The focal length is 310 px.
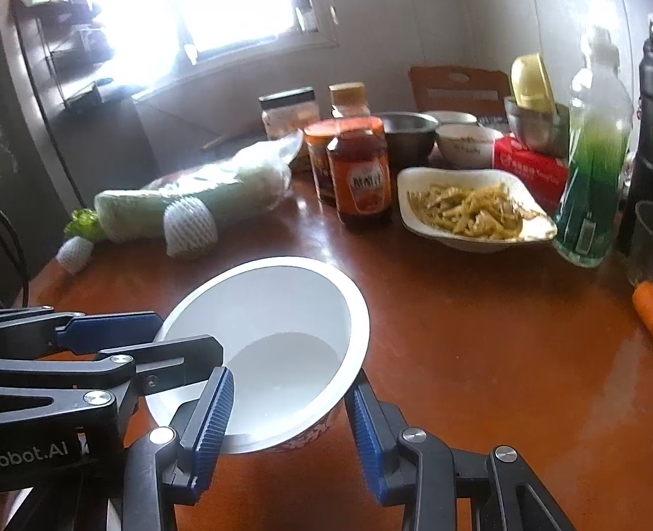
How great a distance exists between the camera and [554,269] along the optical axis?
247 mm

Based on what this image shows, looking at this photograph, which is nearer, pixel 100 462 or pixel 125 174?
pixel 100 462

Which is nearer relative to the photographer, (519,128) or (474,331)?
(474,331)

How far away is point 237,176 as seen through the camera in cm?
34.5

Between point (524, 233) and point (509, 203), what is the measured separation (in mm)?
57

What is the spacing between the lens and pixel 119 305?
0.30 meters

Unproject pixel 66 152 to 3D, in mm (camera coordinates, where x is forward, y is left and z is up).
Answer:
(697, 809, 392)

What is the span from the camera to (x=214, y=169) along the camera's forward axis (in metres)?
0.38

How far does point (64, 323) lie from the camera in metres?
0.11

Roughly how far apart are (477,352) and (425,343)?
0.129ft

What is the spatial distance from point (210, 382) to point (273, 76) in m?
1.34

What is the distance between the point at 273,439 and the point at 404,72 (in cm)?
142.4

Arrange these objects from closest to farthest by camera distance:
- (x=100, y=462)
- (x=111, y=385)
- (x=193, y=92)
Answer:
(x=100, y=462) < (x=111, y=385) < (x=193, y=92)

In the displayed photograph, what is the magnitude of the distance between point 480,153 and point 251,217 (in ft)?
1.08

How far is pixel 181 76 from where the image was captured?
1.08 m

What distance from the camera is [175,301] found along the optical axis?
28.9 cm

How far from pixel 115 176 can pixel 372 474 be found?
1.27 m

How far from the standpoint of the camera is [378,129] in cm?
31.7

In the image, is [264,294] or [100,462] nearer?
[100,462]

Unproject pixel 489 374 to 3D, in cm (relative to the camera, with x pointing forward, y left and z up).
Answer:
(18.1, -11.2, -7.0)

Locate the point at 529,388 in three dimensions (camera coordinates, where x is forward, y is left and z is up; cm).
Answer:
(16.6, -13.9, -7.7)

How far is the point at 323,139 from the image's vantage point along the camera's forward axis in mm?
346

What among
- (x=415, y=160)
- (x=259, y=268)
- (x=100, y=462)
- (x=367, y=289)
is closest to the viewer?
(x=100, y=462)
